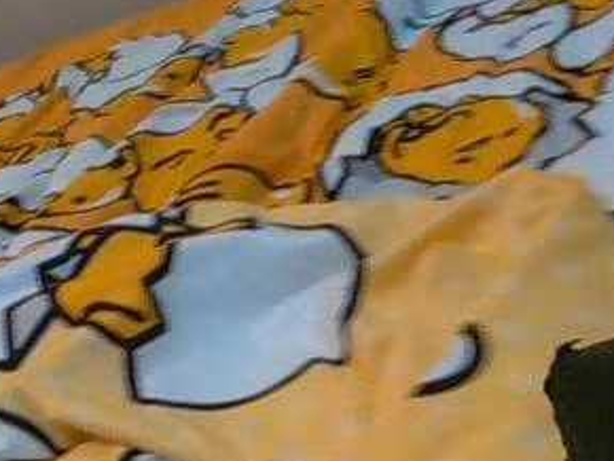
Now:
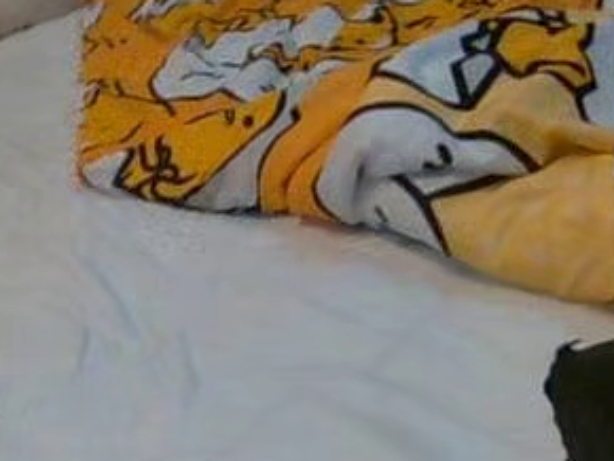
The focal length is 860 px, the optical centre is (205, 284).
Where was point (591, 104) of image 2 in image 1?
[147, 359]
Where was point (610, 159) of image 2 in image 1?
[116, 455]
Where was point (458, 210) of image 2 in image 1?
out of view
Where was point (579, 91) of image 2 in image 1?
[131, 344]
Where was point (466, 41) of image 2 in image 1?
[46, 268]
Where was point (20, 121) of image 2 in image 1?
out of view
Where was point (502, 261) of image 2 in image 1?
out of view
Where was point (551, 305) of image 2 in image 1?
out of view
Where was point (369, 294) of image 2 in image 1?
out of view
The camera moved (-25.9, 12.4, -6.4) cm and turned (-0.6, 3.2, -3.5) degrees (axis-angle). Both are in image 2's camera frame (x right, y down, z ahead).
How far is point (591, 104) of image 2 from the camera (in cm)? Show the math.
Same point in image 1: (147, 359)
Lens distortion: small
With the camera's turn undone = (147, 359) rotated by (0.6, -3.2, 3.5) degrees = (94, 345)
Parallax in x = 94 - 591 = -497 px
Pixels from centre = 94 - 205 = -111 px
Depth = (focal length * move right - pixels from centre * move ahead) / parallax = (860 * (-25.9) - (-111) * (-6.4)) / (-497) = (-22274 - 710.4) / (-497) = -22984.4 / (-497) = 46.2 cm
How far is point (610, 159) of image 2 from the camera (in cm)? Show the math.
Same point in image 1: (116, 455)
Lens distortion: small
With the camera's turn undone = (116, 455) rotated by (0.6, -3.2, 3.5) degrees = (57, 440)
Parallax in x = 57 - 610 = -553 px
Pixels from centre = 57 - 205 = -148 px
Depth = (focal length * move right - pixels from centre * move ahead) / parallax = (860 * (-25.9) - (-148) * (-6.4)) / (-553) = (-22274 - 947.2) / (-553) = -23221.2 / (-553) = 42.0 cm
